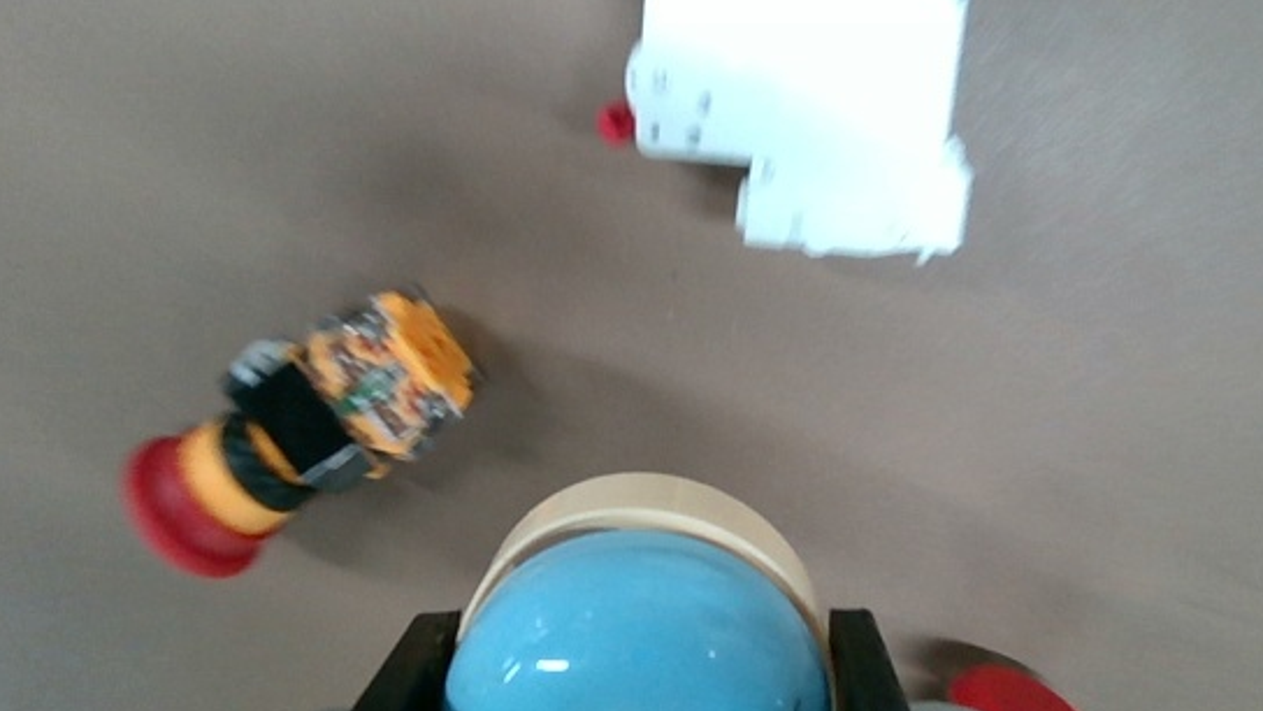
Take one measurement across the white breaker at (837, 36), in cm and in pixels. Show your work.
Real span ≈ 6.0 cm
Edges: (645, 8), (960, 54)
Span in the image = √((960 − 645)² + (54 − 8)²) = 318 px
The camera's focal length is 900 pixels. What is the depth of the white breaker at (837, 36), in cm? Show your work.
Distance = focal length × real span ÷ span in the image = 900 × 6.0 ÷ 318 = 17.0 cm
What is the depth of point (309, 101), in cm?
21.2
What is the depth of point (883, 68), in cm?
16.9
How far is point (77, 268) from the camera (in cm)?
22.4
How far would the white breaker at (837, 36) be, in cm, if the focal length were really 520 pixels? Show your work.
Distance = focal length × real span ÷ span in the image = 520 × 6.0 ÷ 318 = 9.8 cm
